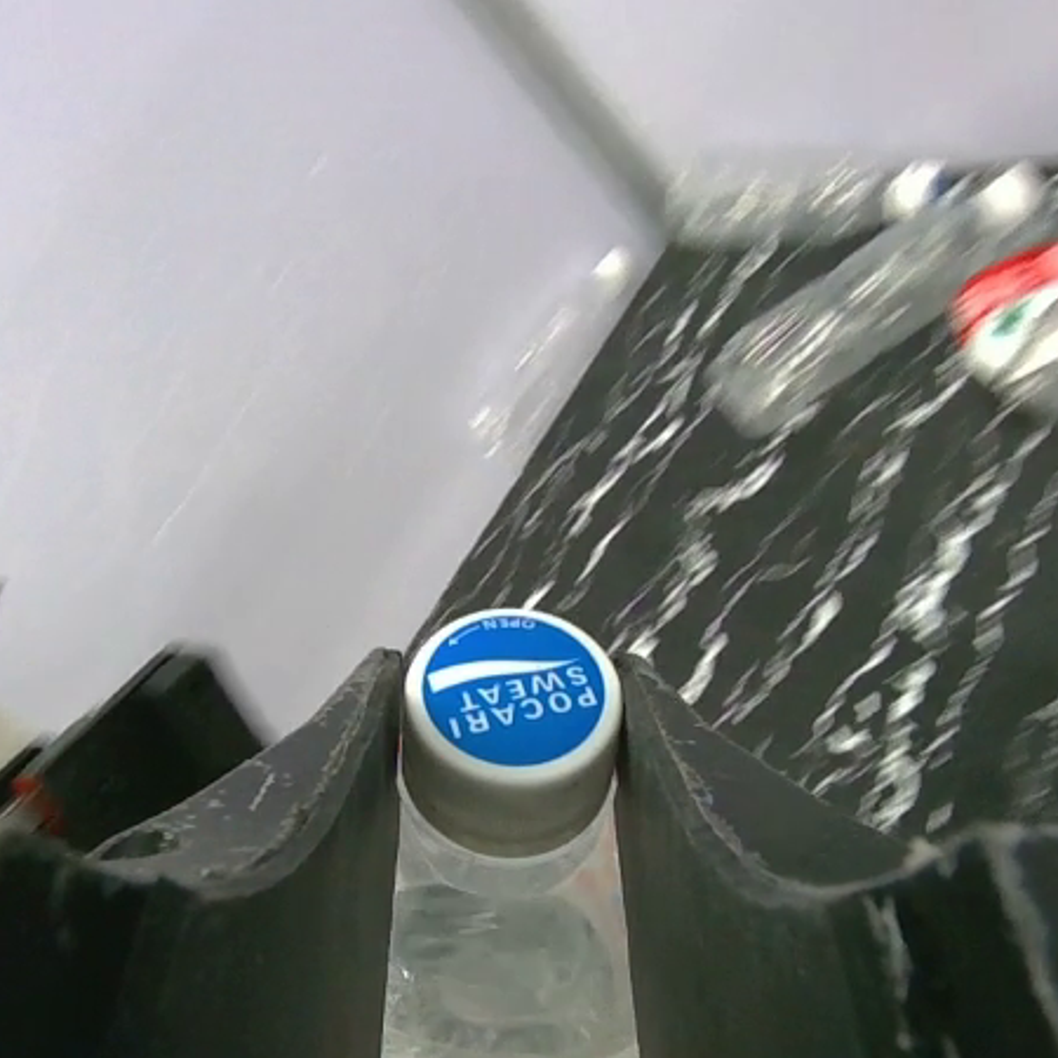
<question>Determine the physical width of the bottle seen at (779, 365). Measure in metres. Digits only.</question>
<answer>0.061</answer>
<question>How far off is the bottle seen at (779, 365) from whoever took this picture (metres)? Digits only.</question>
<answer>0.587</answer>
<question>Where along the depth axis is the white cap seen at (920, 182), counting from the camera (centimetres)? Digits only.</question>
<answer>61.2</answer>
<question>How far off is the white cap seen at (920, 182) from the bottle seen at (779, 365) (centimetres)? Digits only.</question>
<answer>16.7</answer>
